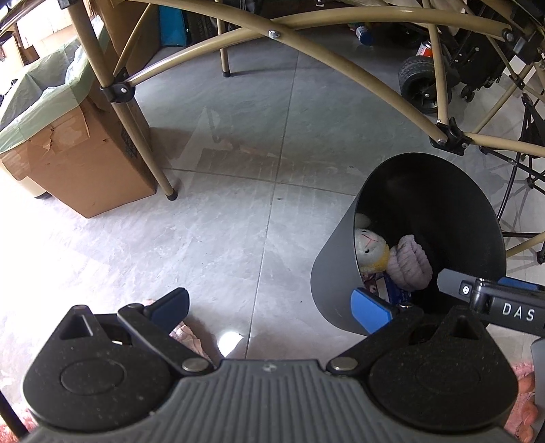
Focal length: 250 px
- the cardboard box at pixel <82, 160> z-depth: 34 centimeters
- line length the cardboard box at pixel <82, 160> to point <159, 212>: 21 centimeters
- point <159, 212> z distance from camera: 52 centimeters
- point <275, 74> rearward offset from point <76, 166>: 33 centimeters
- Distance (point <443, 43>, point <335, 302>): 75 centimeters
- point <214, 149> camera depth: 57 centimeters
